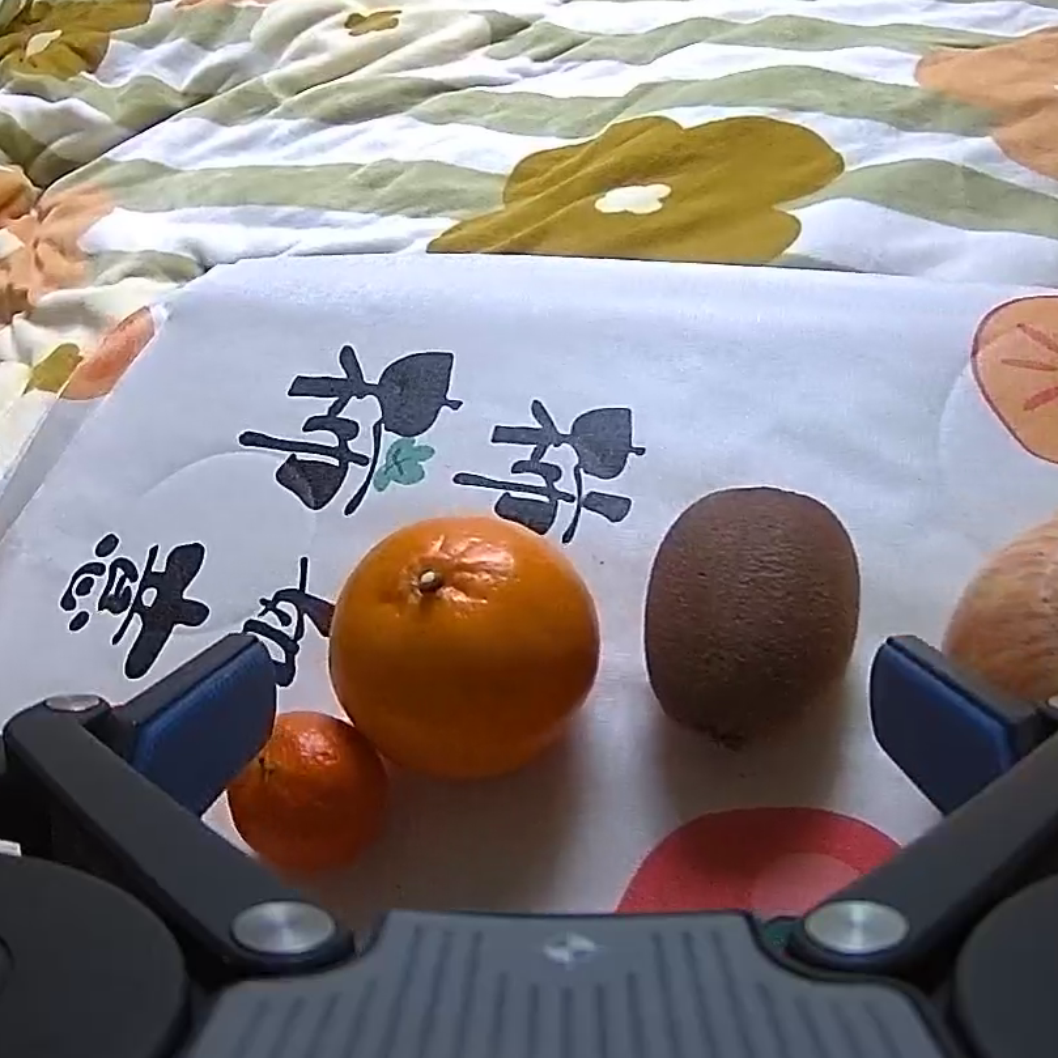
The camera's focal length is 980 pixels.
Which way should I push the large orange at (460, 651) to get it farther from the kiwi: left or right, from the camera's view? Left.
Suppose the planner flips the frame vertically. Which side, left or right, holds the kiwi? Right.
